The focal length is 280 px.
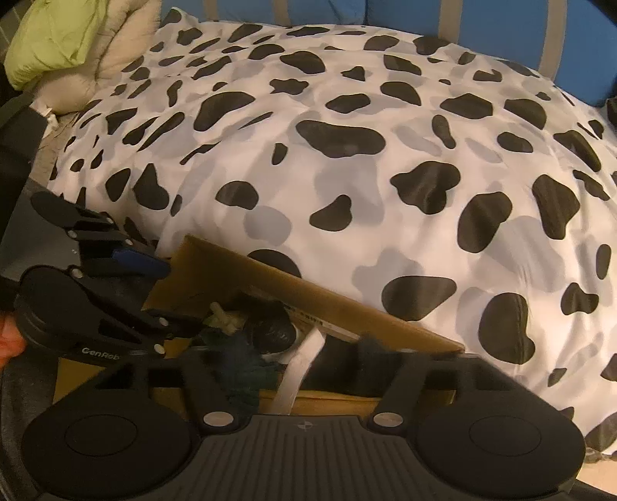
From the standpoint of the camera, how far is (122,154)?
0.379 m

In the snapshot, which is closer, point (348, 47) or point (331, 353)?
point (331, 353)

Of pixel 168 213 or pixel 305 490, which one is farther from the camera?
pixel 168 213

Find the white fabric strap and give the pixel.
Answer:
(299, 366)

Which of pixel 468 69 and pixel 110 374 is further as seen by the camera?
pixel 468 69

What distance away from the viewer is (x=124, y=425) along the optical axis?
0.156 feet

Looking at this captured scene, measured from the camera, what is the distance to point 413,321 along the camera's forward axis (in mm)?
235

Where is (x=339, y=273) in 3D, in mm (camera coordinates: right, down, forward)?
(32, 6, 256)

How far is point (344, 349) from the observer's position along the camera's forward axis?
0.250 metres

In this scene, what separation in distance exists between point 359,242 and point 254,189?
12.1 cm

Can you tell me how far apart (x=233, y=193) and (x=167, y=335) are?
178 millimetres

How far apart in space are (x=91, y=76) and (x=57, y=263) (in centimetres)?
75.2

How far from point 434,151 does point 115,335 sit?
0.330 metres

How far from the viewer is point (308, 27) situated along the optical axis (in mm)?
506

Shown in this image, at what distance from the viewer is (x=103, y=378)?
6.7cm

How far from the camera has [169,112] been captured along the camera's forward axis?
1.284 ft

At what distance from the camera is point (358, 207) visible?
10.16 inches

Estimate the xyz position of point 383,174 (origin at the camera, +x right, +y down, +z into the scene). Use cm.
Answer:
(7.9, -9.3, 27.1)
